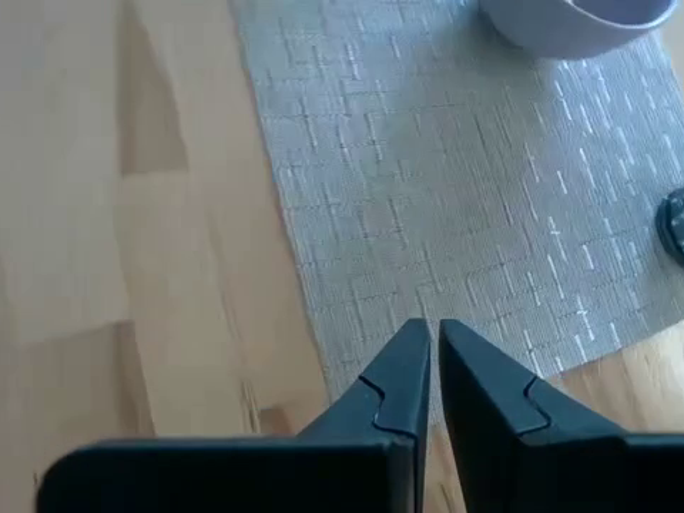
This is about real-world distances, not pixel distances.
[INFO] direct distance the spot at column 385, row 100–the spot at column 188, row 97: 12 cm.
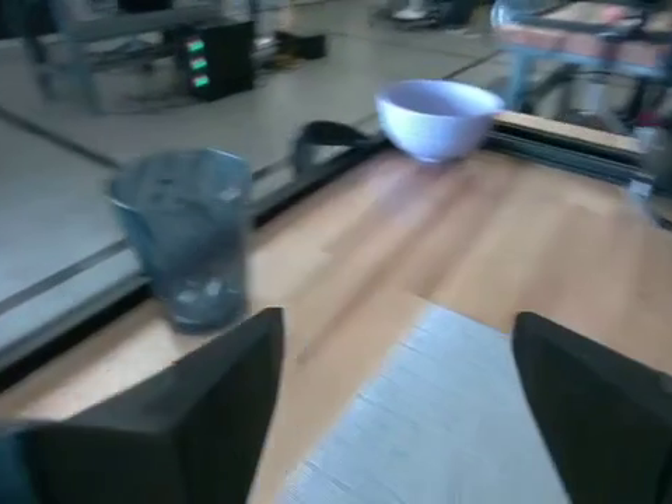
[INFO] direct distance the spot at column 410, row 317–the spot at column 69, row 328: 26 cm.
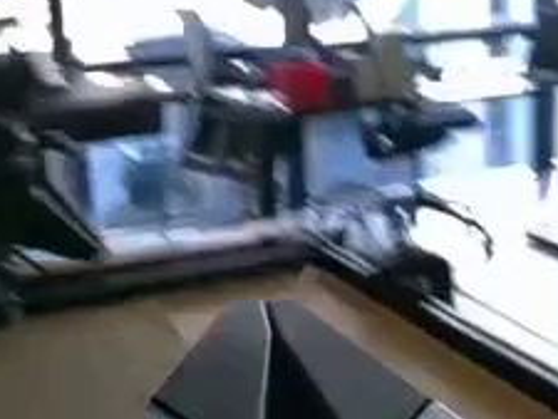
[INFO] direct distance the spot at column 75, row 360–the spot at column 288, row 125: 253 cm.
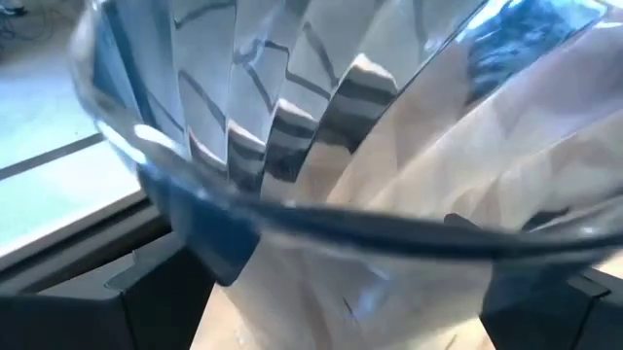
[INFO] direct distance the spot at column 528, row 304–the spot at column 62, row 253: 17 cm.
